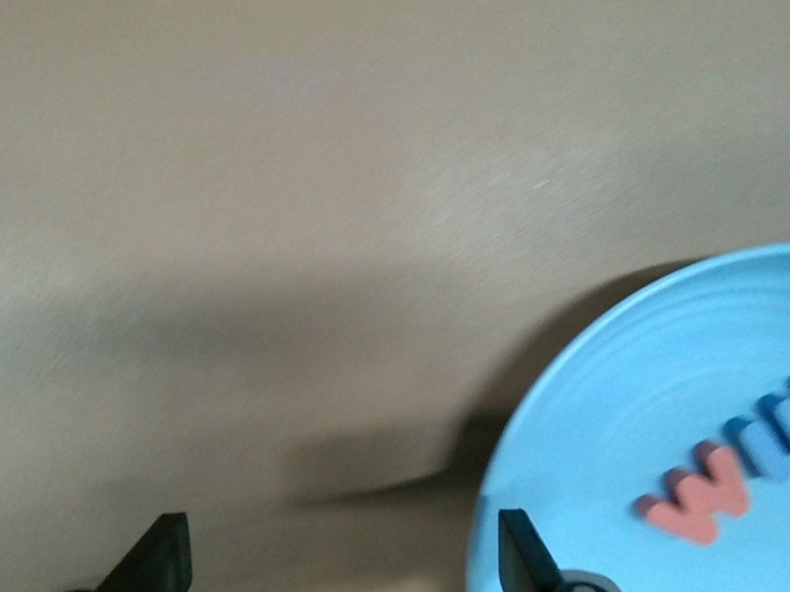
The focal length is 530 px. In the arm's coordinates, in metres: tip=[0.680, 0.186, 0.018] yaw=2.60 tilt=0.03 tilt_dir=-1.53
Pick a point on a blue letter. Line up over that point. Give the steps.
Blue letter: at (778, 439)
Spot straight below the gripper: (349, 490)
Gap right in the image: about 0.147 m
Gap up in the image: about 0.018 m
Image right, in the arm's axes = (cos(yaw), sin(yaw)) = (cos(2.60), sin(2.60)) = (-0.857, 0.516)
Image up, in the arm's axes = (-sin(yaw), cos(yaw)) = (-0.516, -0.857)
Move = gap right * image right + gap up * image up = 0.147 * (-0.857, 0.516) + 0.018 * (-0.516, -0.857) = (-0.135, 0.060) m
Target = tip + move = (0.680, 0.186) + (-0.135, 0.060) = (0.545, 0.246) m
Distance to move = sqrt((-0.135)^2 + 0.060^2) = 0.148 m
Already lined up (within 0.02 m)? 0.148 >= 0.02, so no
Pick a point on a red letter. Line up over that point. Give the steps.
Red letter: at (695, 501)
Spot straight below the gripper: (349, 490)
Gap right in the image: about 0.116 m
Gap up in the image: about -0.001 m
Image right, in the arm's axes = (cos(yaw), sin(yaw)) = (cos(2.60), sin(2.60)) = (-0.857, 0.516)
Image up, in the arm's axes = (-sin(yaw), cos(yaw)) = (-0.516, -0.857)
Move = gap right * image right + gap up * image up = 0.116 * (-0.857, 0.516) + (-0.001) * (-0.516, -0.857) = (-0.099, 0.061) m
Target = tip + move = (0.680, 0.186) + (-0.099, 0.061) = (0.581, 0.247) m
Distance to move = sqrt((-0.099)^2 + 0.061^2) = 0.116 m
Already lined up (within 0.02 m)? 0.116 >= 0.02, so no
